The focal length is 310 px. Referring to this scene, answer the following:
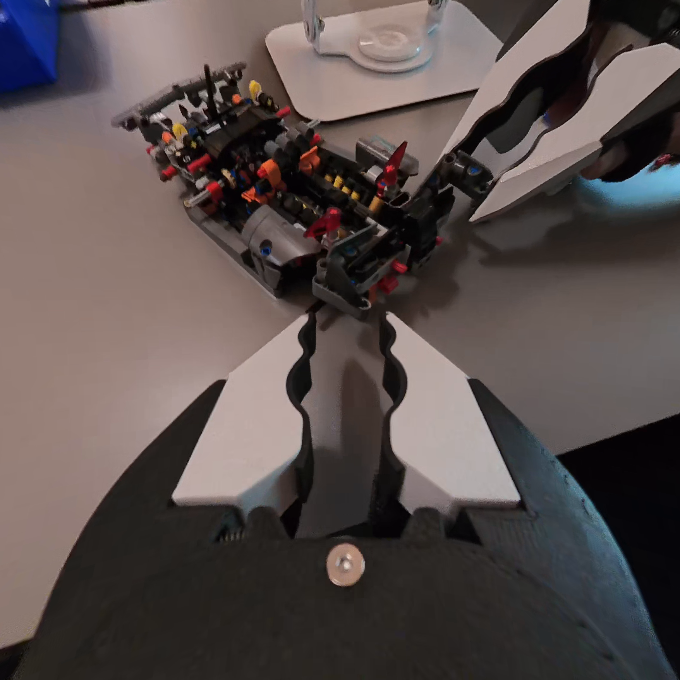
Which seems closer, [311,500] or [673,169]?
[311,500]

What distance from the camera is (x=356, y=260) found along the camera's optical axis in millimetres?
149

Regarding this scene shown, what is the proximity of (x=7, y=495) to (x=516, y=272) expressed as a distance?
0.32m

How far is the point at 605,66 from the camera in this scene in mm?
148

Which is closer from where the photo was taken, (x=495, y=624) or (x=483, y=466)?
(x=495, y=624)

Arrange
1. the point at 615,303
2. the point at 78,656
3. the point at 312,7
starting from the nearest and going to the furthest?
1. the point at 78,656
2. the point at 615,303
3. the point at 312,7

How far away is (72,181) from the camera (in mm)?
258

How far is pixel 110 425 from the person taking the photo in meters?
0.17

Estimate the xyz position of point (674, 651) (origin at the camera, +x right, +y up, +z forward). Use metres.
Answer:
(0.168, -0.156, 0.147)

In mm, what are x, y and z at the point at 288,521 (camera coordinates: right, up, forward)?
(-25, -89, 151)

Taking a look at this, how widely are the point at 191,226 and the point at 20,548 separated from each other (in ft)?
0.68

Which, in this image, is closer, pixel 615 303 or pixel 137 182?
pixel 615 303

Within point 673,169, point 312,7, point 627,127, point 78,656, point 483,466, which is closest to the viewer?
point 78,656

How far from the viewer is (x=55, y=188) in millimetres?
255

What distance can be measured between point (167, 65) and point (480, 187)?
0.35 metres

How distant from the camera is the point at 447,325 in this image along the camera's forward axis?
0.638 ft

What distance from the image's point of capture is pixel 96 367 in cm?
19.0

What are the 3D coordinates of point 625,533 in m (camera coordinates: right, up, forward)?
(0.159, -0.108, 0.166)

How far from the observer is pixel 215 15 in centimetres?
36.5

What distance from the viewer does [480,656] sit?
3.9 centimetres

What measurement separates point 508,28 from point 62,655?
531mm

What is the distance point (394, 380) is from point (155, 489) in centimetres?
6.9

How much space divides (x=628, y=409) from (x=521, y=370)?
58 mm
